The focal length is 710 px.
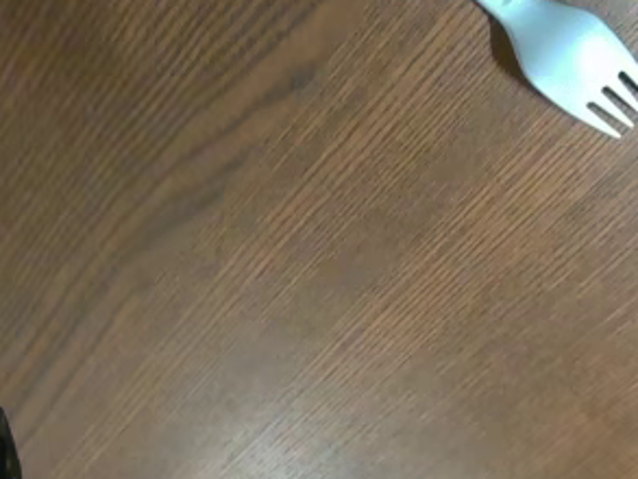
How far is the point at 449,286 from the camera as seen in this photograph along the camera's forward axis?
0.253 meters

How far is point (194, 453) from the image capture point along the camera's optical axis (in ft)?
0.977

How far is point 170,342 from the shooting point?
266mm

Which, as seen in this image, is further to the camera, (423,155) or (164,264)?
(164,264)

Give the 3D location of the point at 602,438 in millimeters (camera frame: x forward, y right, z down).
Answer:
(297, 119, 84)

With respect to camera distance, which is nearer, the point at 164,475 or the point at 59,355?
the point at 59,355

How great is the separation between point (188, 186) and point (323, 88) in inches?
2.16

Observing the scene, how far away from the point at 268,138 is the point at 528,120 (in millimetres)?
82

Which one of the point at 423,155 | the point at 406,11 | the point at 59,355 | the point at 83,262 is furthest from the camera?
the point at 59,355

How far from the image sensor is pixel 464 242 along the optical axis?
243mm

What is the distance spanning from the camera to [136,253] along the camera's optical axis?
0.244 metres

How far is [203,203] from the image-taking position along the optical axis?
0.766 ft

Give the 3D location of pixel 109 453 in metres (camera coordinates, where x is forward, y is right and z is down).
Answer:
(0.298, -0.084, 0.086)

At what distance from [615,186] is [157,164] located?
15.0 centimetres

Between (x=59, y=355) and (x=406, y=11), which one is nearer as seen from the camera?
(x=406, y=11)

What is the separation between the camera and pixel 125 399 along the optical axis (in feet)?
0.922

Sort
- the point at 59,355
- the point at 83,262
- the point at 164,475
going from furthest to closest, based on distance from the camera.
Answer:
the point at 164,475 > the point at 59,355 > the point at 83,262

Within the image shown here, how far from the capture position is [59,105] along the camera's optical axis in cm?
21.4

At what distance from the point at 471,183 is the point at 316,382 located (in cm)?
10.1

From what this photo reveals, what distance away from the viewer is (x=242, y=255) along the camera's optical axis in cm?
24.5

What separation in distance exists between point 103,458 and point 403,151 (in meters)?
0.180

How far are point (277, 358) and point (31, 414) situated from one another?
0.326 feet

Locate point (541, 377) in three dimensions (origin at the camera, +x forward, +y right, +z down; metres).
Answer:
(0.278, 0.088, 0.054)
